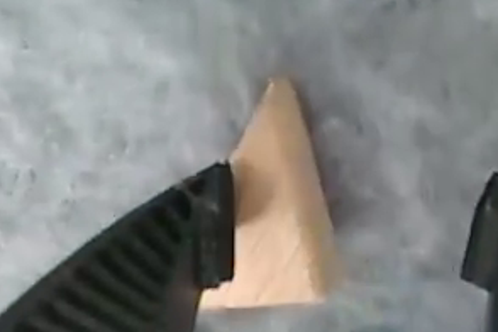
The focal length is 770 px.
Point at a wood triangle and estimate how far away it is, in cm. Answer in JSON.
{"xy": [275, 195], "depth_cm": 11.9}
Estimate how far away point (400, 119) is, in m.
0.121
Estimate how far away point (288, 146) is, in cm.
11.8
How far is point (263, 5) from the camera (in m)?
0.115
